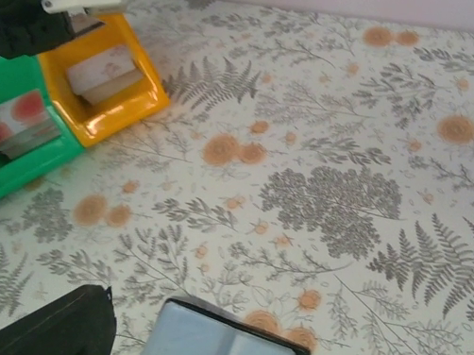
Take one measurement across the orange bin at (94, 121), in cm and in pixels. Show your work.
Real span: about 12.5 cm
Edge pixels: (54, 106), (146, 54)
Apparent span = sqrt((146 - 54)^2 + (106 - 54)^2) = 106 px
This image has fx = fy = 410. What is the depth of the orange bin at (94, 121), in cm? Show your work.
Distance = focal length * real span / apparent span = 410 * 12.5 / 106 = 48.3 cm
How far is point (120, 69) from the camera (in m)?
0.549
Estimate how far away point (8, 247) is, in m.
0.477
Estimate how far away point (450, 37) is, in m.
0.537
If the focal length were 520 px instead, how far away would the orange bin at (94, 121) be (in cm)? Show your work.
Distance = focal length * real span / apparent span = 520 * 12.5 / 106 = 61.3 cm
